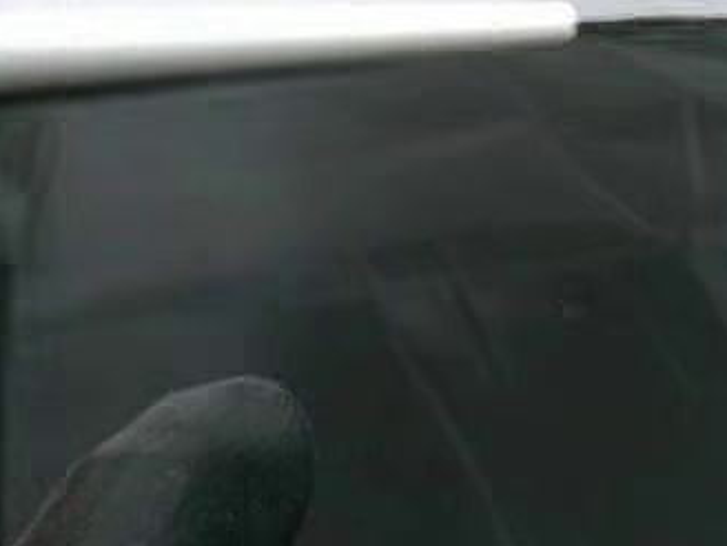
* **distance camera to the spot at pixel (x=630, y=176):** 37.1 centimeters
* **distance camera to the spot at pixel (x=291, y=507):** 9.3 centimeters
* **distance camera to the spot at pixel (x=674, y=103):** 45.8 centimeters
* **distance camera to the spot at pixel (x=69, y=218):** 35.5 centimeters
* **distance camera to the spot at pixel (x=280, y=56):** 52.6 centimeters
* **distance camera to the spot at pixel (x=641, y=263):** 30.2 centimeters
